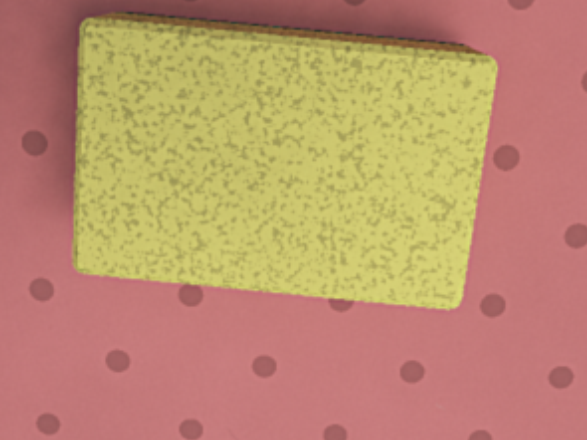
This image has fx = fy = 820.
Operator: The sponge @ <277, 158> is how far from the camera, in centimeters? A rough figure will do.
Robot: 22 centimeters
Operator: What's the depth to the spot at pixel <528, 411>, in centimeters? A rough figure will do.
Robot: 28 centimeters
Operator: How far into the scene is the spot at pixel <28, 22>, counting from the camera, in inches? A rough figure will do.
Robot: 10 inches
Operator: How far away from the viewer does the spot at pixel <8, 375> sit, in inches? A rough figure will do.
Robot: 11 inches
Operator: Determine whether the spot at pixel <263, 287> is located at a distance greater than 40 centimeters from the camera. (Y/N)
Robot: N
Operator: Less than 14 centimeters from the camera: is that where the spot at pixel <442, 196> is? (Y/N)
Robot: N
